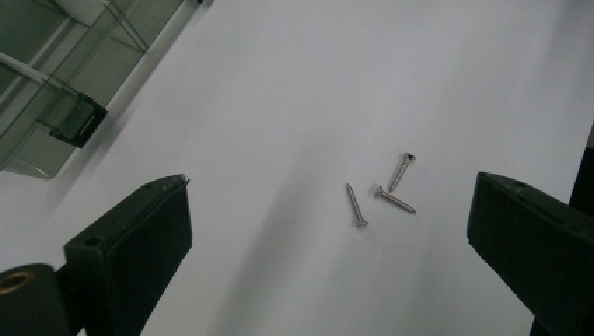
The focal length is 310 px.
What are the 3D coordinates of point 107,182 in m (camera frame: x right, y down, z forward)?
(-0.110, 0.008, 0.174)

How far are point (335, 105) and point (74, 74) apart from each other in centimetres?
13.9

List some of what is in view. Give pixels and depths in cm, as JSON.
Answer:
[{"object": "latch", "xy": [74, 118], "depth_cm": 15.8}]

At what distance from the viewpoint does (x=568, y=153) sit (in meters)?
0.175

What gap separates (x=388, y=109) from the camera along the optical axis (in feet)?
0.600

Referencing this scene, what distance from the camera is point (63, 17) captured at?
0.647ft

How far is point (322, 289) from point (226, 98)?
0.123 metres

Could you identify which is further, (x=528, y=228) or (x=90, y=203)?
(x=90, y=203)

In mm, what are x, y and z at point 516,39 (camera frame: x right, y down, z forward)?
(140, -82, 193)

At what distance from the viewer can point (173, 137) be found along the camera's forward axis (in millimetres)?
180

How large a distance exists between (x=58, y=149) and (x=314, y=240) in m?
0.146

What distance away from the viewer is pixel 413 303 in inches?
6.17

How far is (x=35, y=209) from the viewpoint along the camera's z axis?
0.561 feet

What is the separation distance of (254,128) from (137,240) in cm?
12.2

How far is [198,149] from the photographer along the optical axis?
0.178 m

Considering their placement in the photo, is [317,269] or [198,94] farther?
[198,94]

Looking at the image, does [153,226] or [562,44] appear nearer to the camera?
[153,226]

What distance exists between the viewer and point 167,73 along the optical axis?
19.1 centimetres
